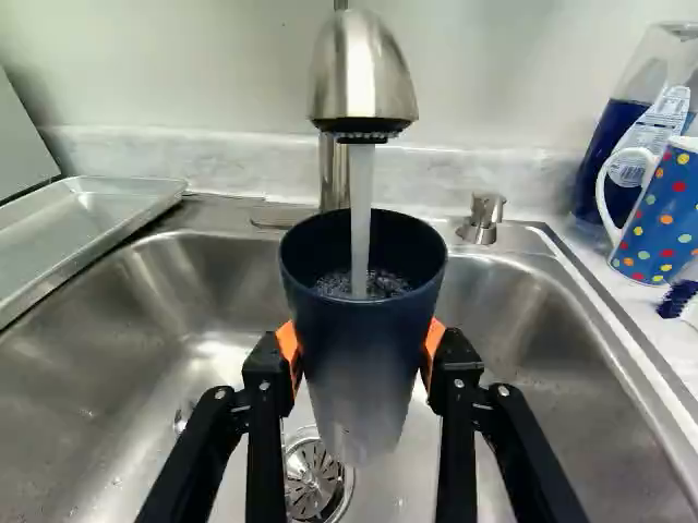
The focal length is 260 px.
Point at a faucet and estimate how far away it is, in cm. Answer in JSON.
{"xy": [364, 77], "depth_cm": 10.7}
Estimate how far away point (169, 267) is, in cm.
35.8
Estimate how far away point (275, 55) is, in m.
0.35
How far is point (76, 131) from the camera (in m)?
0.42
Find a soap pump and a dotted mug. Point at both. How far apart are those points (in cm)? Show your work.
Soap pump: at (482, 217), depth ~ 33.5 cm
Dotted mug: at (658, 217), depth ~ 25.6 cm
Difference across the image ~ 14.6 cm
Depth difference = 33.5 - 25.6 = 7.9 cm
Total distance = sqrt(difference across the image**2 + depth difference**2) = sqrt(14.6**2 + 7.9**2) = 16.6 cm
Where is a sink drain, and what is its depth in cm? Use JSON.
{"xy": [310, 478], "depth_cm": 32.6}
